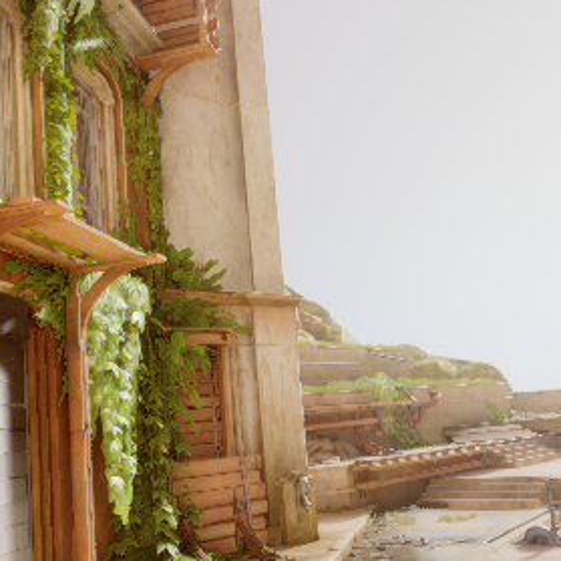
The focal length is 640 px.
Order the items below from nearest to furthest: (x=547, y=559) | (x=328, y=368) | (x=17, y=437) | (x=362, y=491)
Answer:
(x=17, y=437)
(x=547, y=559)
(x=362, y=491)
(x=328, y=368)

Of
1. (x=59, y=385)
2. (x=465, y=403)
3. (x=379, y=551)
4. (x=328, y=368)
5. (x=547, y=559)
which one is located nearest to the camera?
(x=59, y=385)

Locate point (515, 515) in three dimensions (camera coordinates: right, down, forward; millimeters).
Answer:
(4978, 4997, 12967)

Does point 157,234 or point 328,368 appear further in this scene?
point 328,368

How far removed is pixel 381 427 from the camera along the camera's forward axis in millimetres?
19226

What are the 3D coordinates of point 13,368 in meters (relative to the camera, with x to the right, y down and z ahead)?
(-3.18, 1.09, 7.73)

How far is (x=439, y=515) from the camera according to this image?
1389 centimetres

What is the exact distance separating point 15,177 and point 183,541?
19.6ft

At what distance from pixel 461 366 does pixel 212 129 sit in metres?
20.2

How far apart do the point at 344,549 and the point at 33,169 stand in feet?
24.7

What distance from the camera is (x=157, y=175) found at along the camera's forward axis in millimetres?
11458

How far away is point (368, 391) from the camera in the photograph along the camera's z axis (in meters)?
19.5

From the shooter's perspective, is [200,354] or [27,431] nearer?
[27,431]

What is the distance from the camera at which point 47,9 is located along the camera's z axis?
905cm

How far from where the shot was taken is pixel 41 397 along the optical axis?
26.1 ft

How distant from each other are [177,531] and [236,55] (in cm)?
905

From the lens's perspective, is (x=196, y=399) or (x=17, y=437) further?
(x=196, y=399)

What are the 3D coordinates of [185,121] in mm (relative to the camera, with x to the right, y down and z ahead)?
(-1723, -2871, 12359)

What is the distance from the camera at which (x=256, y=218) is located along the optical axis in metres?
12.6

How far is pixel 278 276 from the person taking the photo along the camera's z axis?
12558 mm

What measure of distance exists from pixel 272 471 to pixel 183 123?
259 inches

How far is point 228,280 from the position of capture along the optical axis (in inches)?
474

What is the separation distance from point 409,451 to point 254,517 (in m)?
8.83
